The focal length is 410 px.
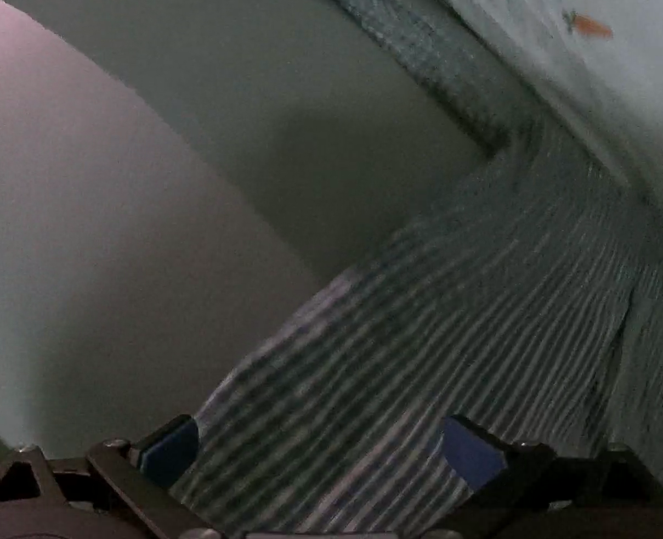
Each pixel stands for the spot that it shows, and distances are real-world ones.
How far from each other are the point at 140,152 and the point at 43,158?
0.058 metres

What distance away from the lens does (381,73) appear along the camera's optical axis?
1.092 feet

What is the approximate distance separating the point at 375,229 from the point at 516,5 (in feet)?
1.590

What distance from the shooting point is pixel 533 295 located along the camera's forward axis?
294 millimetres

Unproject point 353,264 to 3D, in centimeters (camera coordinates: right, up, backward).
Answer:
(1.3, 0.3, -23.4)

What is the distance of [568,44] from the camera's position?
447 millimetres

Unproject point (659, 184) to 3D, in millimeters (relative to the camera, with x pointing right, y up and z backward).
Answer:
(501, 148, -473)

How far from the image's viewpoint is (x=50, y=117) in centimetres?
19.3

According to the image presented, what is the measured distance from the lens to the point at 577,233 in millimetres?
372

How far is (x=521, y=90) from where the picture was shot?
0.467 metres

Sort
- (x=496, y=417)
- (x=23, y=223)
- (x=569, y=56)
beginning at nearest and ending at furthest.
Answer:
(x=23, y=223)
(x=496, y=417)
(x=569, y=56)

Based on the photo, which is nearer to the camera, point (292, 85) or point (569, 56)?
point (292, 85)

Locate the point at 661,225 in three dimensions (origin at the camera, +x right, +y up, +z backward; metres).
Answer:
(0.533, 0.090, -0.505)

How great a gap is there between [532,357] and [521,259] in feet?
0.270

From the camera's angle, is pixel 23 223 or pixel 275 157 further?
pixel 275 157

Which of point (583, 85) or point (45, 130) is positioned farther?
point (583, 85)

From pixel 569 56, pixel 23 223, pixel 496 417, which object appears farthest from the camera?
pixel 569 56

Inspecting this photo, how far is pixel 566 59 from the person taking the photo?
1.521 feet

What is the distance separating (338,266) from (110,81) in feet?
0.628

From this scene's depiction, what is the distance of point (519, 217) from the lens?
330 millimetres

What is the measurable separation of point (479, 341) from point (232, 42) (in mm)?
280

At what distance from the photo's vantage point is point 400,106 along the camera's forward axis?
32.1cm

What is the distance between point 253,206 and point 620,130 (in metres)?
0.558
